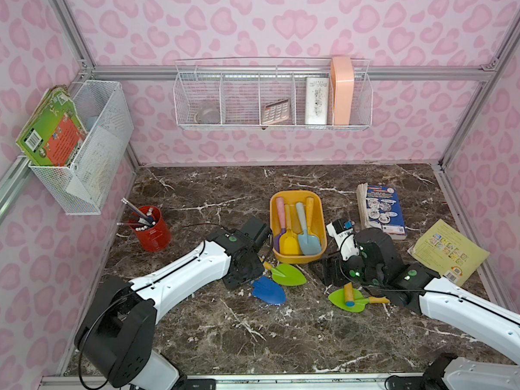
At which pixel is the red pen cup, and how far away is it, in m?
(146, 221), 0.971 m
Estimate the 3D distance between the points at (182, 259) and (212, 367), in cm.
40.0
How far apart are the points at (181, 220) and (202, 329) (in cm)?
36.7
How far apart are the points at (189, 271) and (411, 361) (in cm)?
61.8
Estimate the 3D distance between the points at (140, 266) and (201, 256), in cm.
49.8
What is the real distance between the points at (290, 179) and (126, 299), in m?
0.790
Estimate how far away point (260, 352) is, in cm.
81.5
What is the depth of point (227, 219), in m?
1.080
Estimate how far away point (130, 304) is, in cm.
48.2
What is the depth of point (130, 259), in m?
0.990
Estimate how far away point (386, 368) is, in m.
0.791
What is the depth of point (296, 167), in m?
1.231
